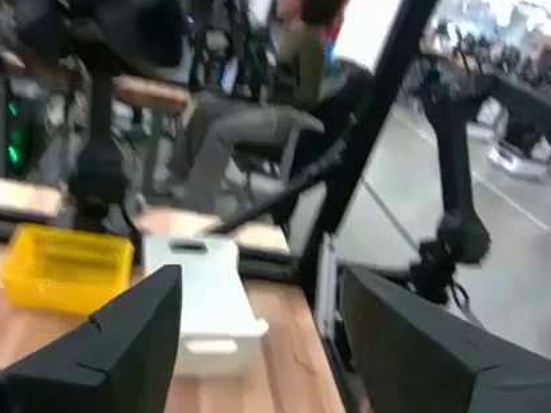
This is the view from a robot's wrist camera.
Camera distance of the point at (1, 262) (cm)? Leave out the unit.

57.3

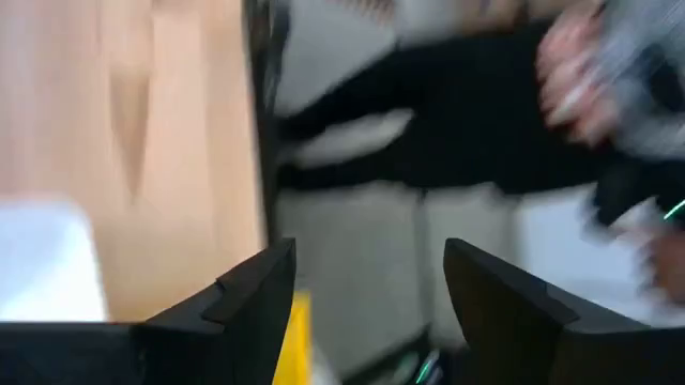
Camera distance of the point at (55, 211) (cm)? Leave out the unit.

26.5

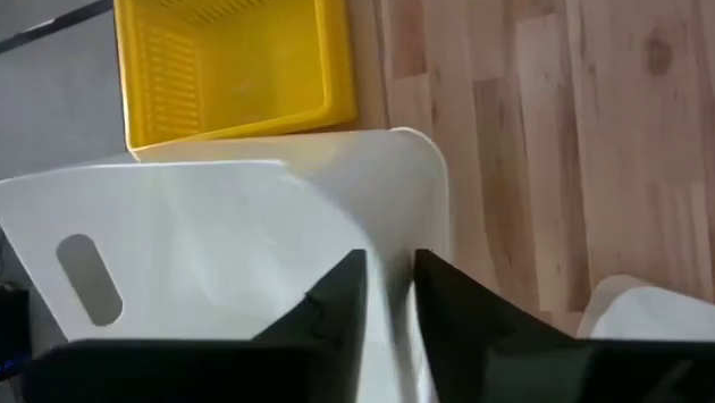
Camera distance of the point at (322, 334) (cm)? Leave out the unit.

6.0

